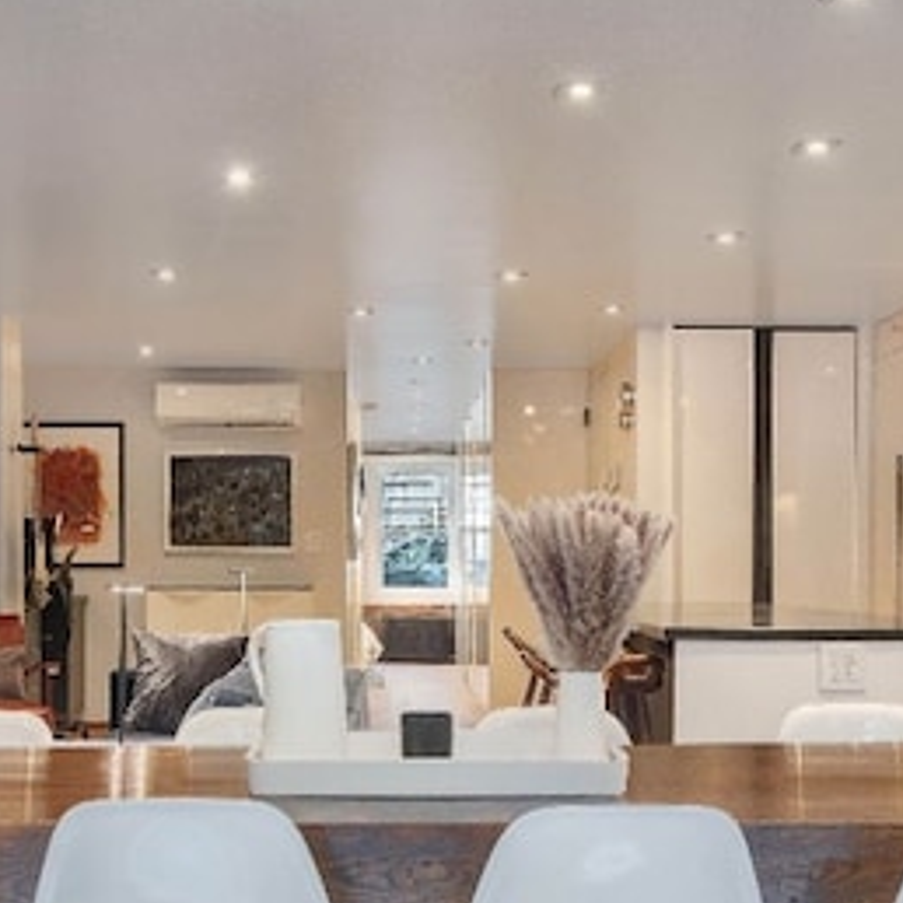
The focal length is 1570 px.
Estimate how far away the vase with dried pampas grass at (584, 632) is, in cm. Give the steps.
Opposite edges: (543, 499), (605, 757)
Real size ≈ 38.4 cm
Apparent size = sqrt((605 - 543)^2 + (757 - 499)^2) = 265 px
Depth = focal length * real size / apparent size = 1570 * 38.4 / 265 = 227.5 cm
